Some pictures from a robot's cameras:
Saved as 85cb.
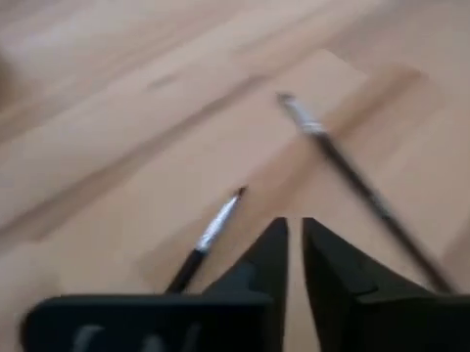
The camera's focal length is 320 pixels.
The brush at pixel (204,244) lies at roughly 155 millimeters from the camera.
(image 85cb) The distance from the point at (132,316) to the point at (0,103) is 231 millimeters.
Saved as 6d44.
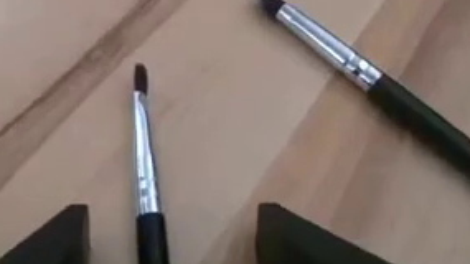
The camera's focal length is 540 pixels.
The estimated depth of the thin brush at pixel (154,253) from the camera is 108 millimeters.
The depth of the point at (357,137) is 134 millimeters.
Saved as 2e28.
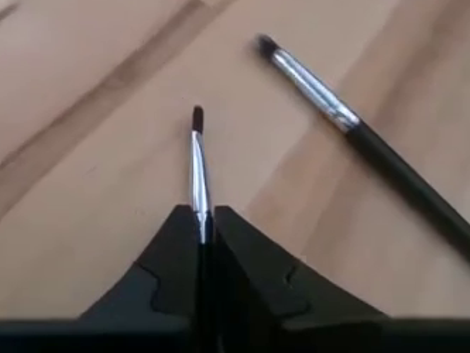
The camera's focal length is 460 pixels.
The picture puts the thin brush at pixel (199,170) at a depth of 117 millimeters.
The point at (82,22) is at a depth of 126 millimeters.
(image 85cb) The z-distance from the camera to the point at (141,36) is 239 millimeters.
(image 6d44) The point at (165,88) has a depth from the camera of 131 millimeters.
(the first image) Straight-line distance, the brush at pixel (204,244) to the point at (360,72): 152 millimeters.
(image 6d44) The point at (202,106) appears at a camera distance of 131 millimeters.
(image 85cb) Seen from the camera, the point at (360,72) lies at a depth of 206 millimeters.
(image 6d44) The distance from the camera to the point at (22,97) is 123 millimeters.
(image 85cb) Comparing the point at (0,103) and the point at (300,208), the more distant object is the point at (0,103).
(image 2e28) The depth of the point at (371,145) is 131 millimeters.
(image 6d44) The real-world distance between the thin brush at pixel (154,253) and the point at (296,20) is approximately 72 millimeters.
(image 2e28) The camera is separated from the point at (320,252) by 118 millimeters.
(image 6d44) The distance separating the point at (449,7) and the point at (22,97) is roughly 118 millimeters.
